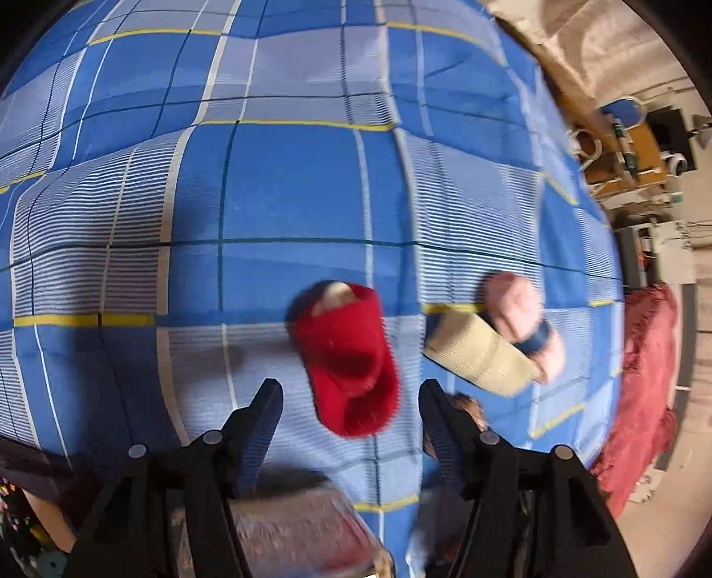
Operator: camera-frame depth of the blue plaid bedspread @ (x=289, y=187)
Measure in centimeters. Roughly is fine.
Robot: Approx. 17cm
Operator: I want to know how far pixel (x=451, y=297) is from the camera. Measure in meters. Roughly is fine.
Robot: Approx. 0.21m
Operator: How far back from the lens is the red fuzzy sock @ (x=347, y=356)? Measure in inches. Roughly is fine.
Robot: Approx. 6in
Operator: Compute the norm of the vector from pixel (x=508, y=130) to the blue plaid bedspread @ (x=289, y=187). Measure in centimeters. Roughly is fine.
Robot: Approx. 25cm
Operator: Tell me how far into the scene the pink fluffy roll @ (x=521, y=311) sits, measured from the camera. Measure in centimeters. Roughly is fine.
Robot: Approx. 20cm
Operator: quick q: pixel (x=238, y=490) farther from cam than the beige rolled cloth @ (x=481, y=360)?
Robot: Nope
